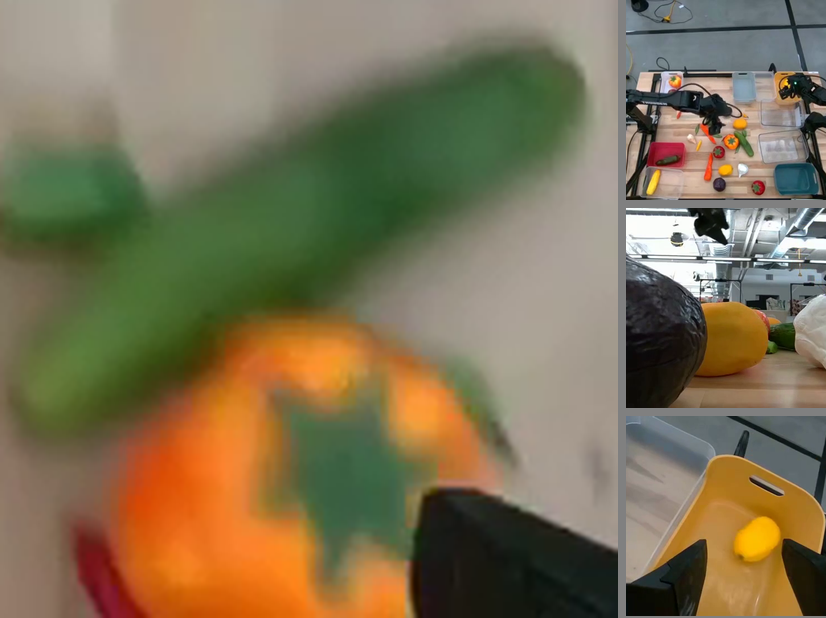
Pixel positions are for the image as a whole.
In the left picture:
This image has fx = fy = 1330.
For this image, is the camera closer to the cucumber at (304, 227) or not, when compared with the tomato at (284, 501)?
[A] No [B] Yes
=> A
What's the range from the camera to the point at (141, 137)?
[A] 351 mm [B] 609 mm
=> A
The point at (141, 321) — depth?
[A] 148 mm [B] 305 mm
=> B
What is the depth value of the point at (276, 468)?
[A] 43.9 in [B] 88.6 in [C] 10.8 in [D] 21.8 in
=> C
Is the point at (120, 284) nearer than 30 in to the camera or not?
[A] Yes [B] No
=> A
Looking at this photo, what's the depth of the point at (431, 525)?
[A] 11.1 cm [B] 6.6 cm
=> A
